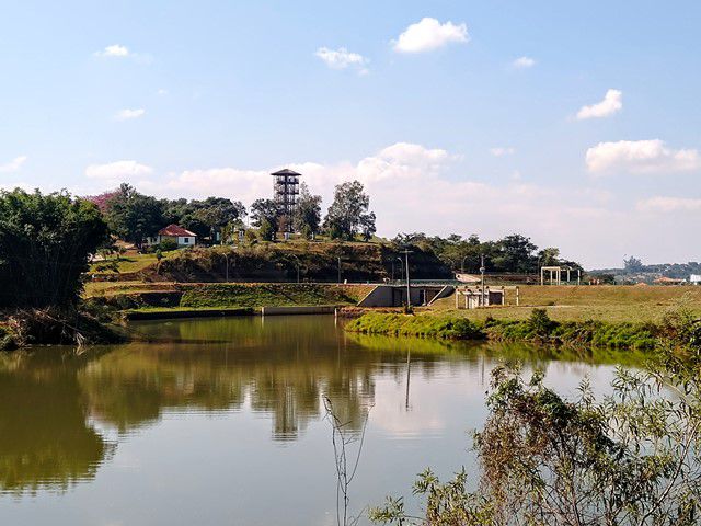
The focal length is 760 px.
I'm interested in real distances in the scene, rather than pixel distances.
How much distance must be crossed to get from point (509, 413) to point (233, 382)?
899 inches

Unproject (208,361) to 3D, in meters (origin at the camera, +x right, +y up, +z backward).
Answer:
(-7.55, -5.22, -40.69)

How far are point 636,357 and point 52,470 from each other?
3179 cm

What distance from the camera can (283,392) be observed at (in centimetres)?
3022

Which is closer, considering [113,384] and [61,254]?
[113,384]

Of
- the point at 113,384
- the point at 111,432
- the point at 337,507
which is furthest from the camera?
the point at 113,384

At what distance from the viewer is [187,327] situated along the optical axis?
65500mm

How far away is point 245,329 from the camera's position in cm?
6381

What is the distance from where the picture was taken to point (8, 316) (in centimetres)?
4791

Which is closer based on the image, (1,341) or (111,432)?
(111,432)

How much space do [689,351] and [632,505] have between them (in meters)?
2.53

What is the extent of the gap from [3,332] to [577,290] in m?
52.4

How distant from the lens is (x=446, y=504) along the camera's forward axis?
11508 millimetres

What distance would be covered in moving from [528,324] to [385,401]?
25.3 meters

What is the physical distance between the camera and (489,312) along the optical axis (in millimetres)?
58938

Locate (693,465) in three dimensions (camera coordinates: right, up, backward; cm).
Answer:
(699, -412, -1556)

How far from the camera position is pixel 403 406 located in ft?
90.6

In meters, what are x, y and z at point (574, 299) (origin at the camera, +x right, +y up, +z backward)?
(21.38, -3.50, -72.94)

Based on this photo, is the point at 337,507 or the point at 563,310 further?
the point at 563,310

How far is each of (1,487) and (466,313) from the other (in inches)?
1778

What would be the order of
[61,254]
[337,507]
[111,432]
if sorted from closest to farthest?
[337,507] < [111,432] < [61,254]

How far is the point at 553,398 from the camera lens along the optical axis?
11445mm

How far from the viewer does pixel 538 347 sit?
46.8 m
